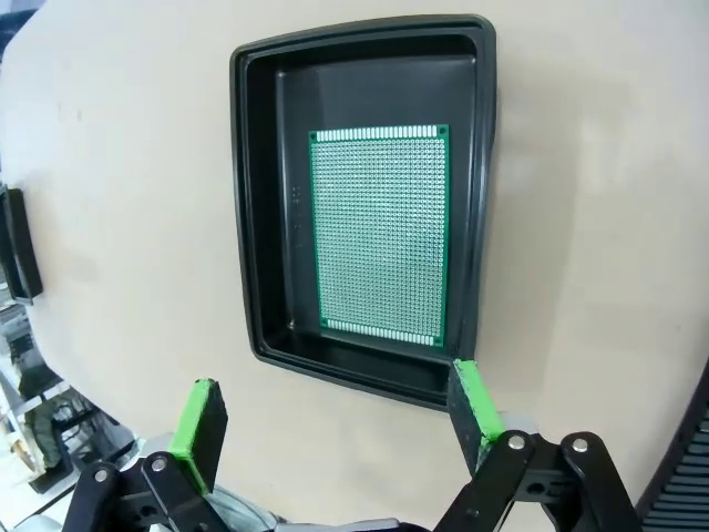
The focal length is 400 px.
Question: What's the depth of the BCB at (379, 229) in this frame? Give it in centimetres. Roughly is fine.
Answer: 22

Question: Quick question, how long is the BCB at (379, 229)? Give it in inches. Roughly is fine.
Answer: 5

